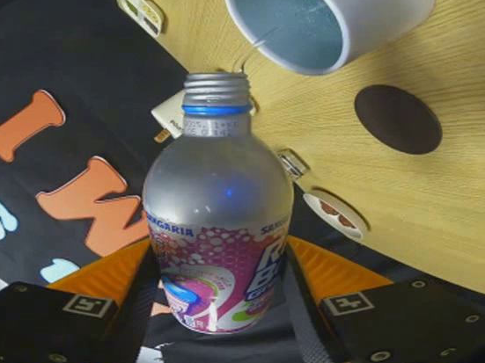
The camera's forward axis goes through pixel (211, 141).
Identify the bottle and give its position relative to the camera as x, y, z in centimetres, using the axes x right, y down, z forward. (0.3, 2.1, 9.6)
